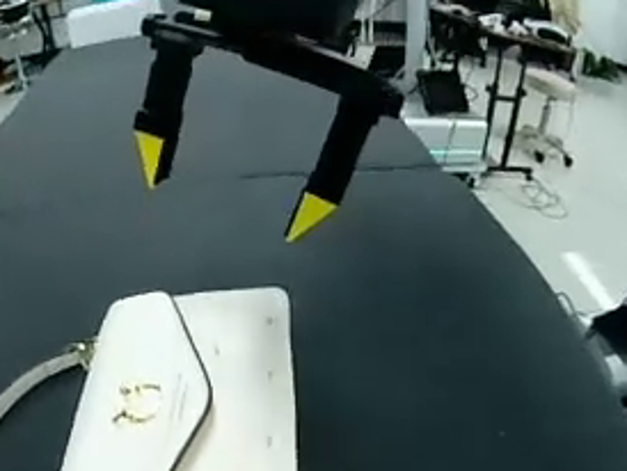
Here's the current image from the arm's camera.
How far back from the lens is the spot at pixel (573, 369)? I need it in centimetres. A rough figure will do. About 37 cm.
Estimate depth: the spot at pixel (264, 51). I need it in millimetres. About 252 mm.
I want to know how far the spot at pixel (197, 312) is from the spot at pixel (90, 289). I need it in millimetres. About 160 mm.
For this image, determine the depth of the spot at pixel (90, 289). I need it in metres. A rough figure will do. About 0.41 m.
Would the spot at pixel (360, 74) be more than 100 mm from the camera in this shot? Yep.
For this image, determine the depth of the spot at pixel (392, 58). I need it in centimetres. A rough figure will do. About 236 cm.
